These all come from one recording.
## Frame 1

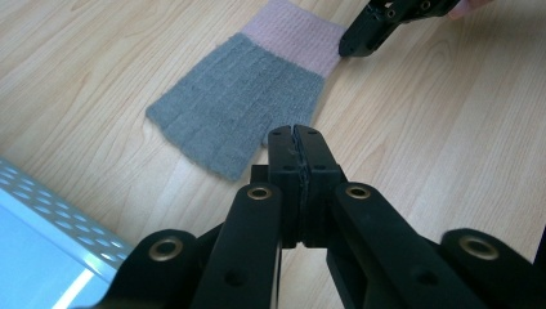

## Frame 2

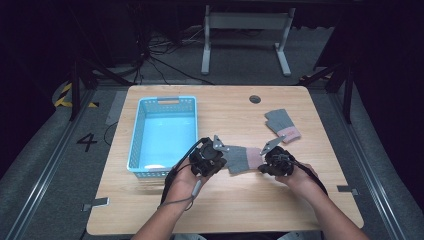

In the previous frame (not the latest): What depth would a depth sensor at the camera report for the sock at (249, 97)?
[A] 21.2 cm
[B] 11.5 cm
[A]

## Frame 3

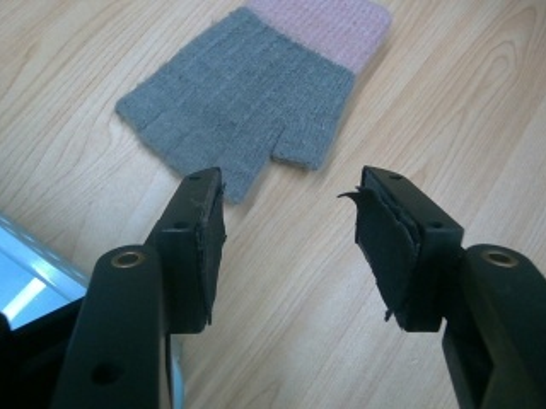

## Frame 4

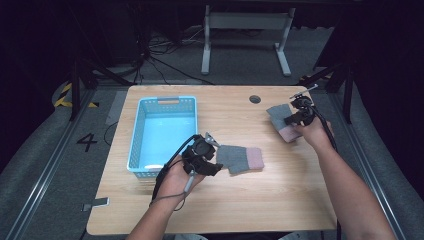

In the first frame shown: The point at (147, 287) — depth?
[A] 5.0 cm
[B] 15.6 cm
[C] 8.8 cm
[A]

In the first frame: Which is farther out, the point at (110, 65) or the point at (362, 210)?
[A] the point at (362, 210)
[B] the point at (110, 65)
[B]

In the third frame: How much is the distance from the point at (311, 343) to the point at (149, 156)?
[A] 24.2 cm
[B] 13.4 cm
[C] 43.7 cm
[B]

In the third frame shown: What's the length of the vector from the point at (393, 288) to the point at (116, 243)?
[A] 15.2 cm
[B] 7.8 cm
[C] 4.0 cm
[A]

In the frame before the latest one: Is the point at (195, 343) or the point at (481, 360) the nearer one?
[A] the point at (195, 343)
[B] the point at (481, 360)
[B]

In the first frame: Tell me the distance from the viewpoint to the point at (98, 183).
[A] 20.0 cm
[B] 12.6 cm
[A]

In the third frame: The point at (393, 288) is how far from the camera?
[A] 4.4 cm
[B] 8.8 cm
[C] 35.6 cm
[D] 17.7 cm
[B]

